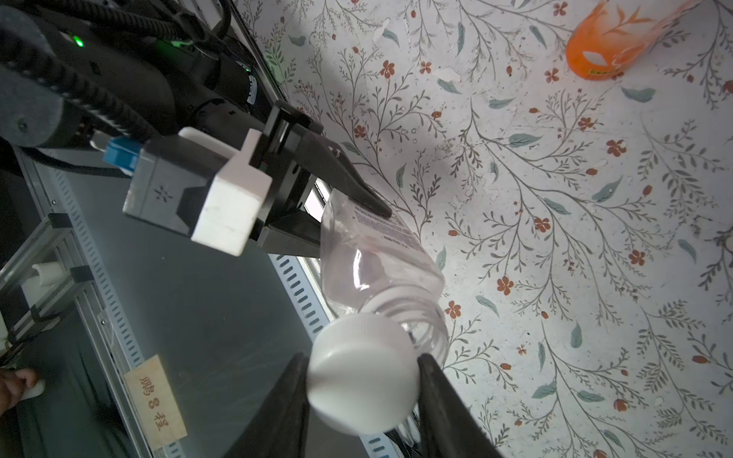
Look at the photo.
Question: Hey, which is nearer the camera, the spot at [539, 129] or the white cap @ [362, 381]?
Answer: Pretty sure it's the white cap @ [362, 381].

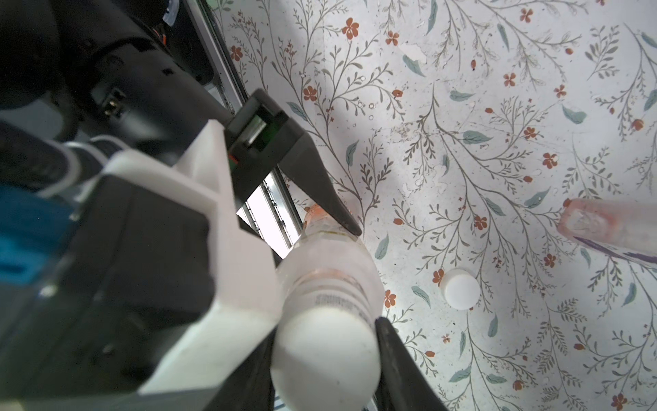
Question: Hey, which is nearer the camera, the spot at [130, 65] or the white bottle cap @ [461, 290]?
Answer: Pretty sure it's the spot at [130, 65].

